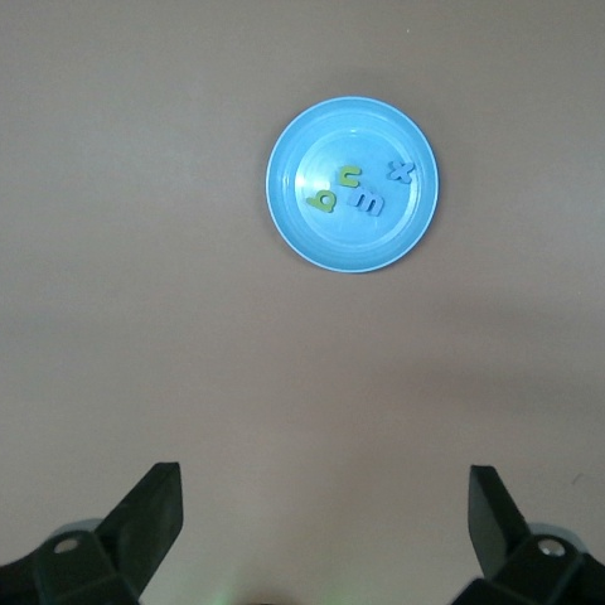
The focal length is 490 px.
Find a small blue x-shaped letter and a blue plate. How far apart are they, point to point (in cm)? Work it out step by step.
Small blue x-shaped letter: at (400, 169), depth ≈ 57.7 cm
Blue plate: at (353, 173), depth ≈ 58.0 cm
Offset across the image ≈ 5.5 cm
Depth offset = 58.0 − 57.7 = 0.3 cm
Distance = √(offset across the image² + depth offset²) = √(5.5² + 0.3²) = 5.5 cm
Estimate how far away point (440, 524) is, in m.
0.656
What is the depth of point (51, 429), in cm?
64.2
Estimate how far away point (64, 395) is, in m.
0.634
